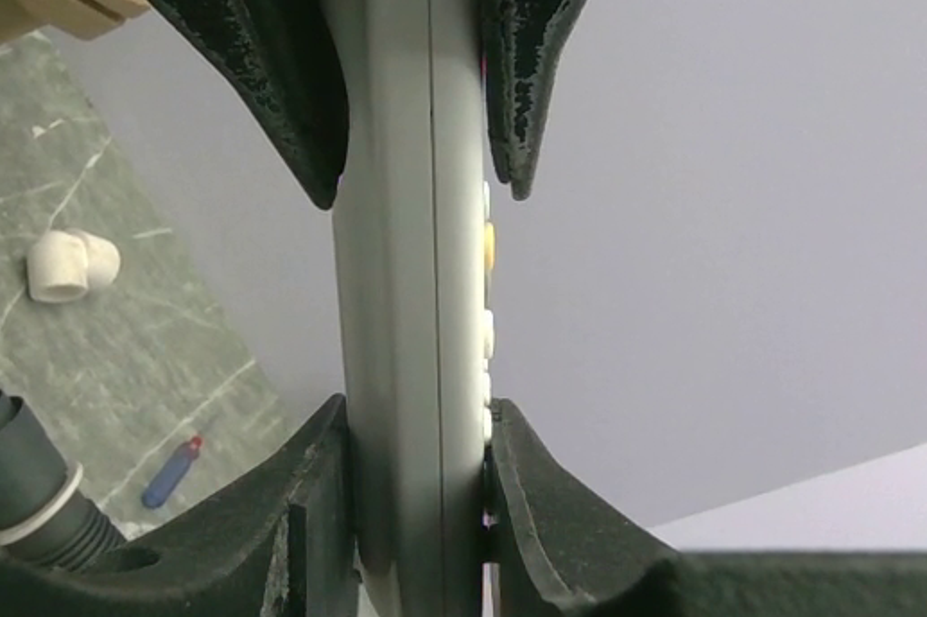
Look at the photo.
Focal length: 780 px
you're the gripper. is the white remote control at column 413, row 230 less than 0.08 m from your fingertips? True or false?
True.

